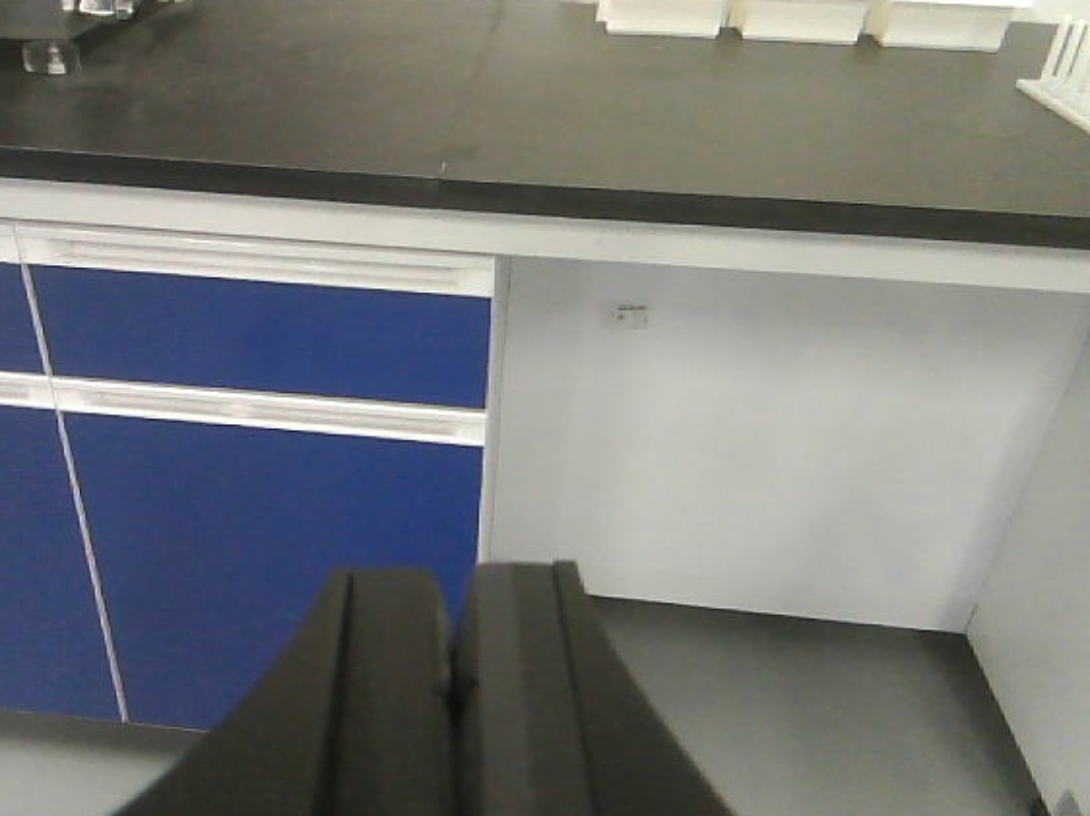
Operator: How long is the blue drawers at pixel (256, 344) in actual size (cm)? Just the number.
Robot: 38.3
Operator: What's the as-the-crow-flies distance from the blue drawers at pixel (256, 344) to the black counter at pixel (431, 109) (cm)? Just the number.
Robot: 25.9
